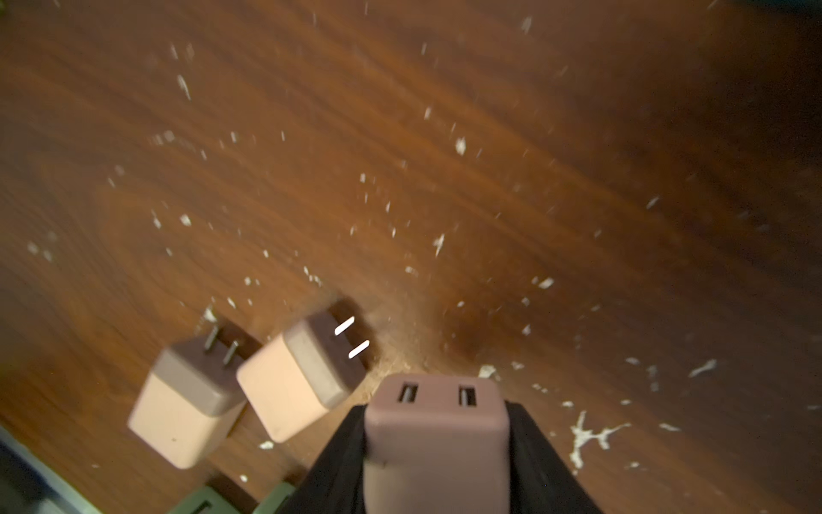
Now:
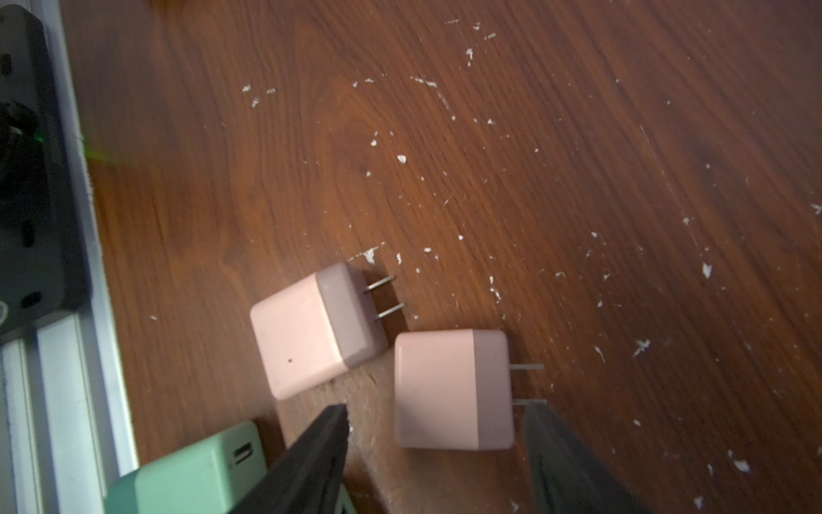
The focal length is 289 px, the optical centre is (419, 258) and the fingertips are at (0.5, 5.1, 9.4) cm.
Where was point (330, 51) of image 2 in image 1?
[71, 165]
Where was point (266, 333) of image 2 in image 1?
[149, 431]
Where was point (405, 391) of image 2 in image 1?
[260, 407]
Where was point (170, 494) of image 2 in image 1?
out of view
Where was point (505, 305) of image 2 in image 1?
[327, 283]
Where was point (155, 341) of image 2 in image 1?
[107, 480]
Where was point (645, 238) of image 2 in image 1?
[404, 152]
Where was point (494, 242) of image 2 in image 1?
[292, 239]
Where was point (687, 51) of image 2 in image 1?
out of view
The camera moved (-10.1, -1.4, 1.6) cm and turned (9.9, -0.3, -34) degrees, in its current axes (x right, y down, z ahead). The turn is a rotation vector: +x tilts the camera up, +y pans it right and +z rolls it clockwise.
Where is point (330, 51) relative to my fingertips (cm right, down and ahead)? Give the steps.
In image 1: (71, 165)
Lens distortion: small
With the camera's turn undone = (71, 165) rotated by (-9.9, 0.3, 34) degrees = (193, 57)
Shift in x = 193 - 330 = -137 px
Pixels from centre = 193 - 419 = -226 px
Depth = (focal length * move right - pixels from centre * move ahead) / shift = (289 * (-10.1) - (-226) * 1.6) / (-137) = (-2918.9 - (-361.6)) / (-137) = -2557.3 / (-137) = 18.7 cm
Right of the camera ~ -5.8 cm
Down from the camera ~ -12.5 cm
From the fingertips = (right, down, depth) - fingertips = (-5.8, -12.5, 18.7) - (0.5, 5.1, 9.4) = (-6.3, -17.6, 9.3) cm
Between the fingers? no
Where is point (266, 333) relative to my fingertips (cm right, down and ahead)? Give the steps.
In image 1: (149, 431)
Lens distortion: small
With the camera's turn undone = (149, 431) rotated by (-9.9, 0.3, 34) degrees = (65, 299)
Shift in x = 65 - 266 = -201 px
Pixels from centre = 65 - 419 = -354 px
Depth = (focal length * move right - pixels from centre * move ahead) / shift = (289 * (-10.1) - (-354) * 1.6) / (-201) = (-2918.9 - (-566.4)) / (-201) = -2352.5 / (-201) = 11.7 cm
Right of the camera = (x - centre x) * depth / focal length = (266 - 419) * 11.7 / 289 = -6.2 cm
Down from the camera = (y - centre y) * depth / focal length = (333 - 258) * 11.7 / 289 = 3.0 cm
From the fingertips = (right, down, depth) - fingertips = (-6.2, 3.0, 11.7) - (0.5, 5.1, 9.4) = (-6.7, -2.1, 2.3) cm
Between the fingers? no
